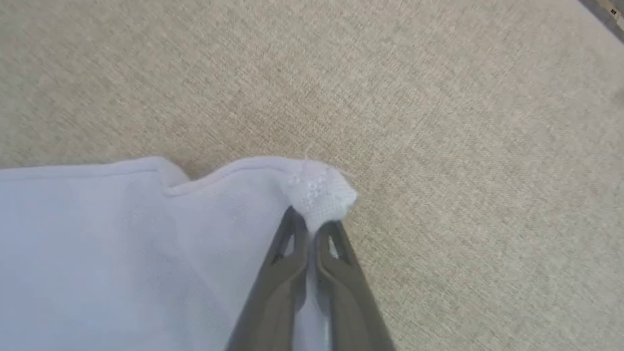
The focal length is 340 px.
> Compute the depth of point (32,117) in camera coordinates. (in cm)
12.1 centimetres
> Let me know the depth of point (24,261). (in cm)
11.9 centimetres
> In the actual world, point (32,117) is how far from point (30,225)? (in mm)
41 millimetres
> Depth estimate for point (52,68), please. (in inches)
4.8 inches
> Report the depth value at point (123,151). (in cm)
12.5 centimetres
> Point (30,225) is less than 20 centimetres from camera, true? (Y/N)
Y
